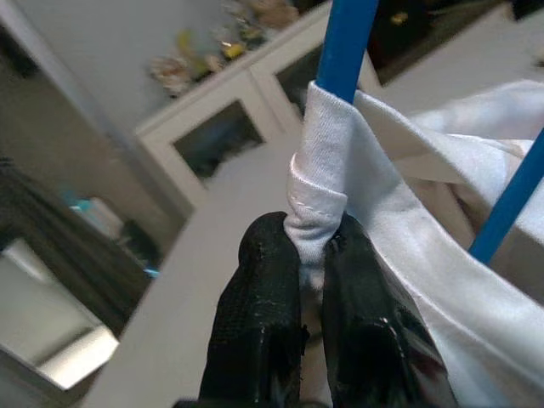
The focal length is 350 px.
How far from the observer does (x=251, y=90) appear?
101.6 centimetres

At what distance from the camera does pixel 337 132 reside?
0.236ft

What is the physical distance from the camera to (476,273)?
0.276 feet

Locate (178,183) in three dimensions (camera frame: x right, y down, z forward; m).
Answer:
(-0.289, -0.066, 1.024)

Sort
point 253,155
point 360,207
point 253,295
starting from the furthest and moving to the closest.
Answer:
1. point 253,155
2. point 360,207
3. point 253,295

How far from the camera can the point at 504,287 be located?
0.08 meters

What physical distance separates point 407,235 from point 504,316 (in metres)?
0.03

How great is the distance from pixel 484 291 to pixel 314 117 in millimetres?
58

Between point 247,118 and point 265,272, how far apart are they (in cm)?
102.2

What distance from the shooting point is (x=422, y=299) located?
0.290ft

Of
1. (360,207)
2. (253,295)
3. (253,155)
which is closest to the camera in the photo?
(253,295)

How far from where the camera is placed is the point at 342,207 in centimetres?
7.8

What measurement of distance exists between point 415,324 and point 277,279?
26 millimetres

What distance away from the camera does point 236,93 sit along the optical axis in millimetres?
1006

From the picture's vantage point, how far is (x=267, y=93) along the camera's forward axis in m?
1.03

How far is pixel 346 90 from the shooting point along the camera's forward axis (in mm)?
71

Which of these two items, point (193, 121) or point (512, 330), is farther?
point (193, 121)

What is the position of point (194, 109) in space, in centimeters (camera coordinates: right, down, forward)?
(-23.4, -27.5, 98.1)

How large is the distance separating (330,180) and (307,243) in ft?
0.05

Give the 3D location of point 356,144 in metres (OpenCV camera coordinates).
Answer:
(0.018, -0.014, 0.079)

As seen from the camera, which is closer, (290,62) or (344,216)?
(344,216)

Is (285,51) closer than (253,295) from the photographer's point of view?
No
